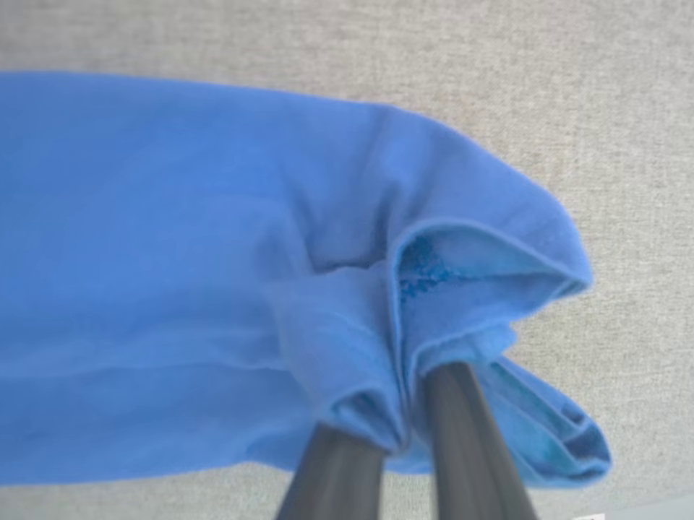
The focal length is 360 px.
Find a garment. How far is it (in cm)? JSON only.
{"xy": [148, 253], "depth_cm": 10.8}
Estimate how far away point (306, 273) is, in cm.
11.3
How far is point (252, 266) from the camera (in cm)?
11.1
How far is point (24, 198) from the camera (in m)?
0.102
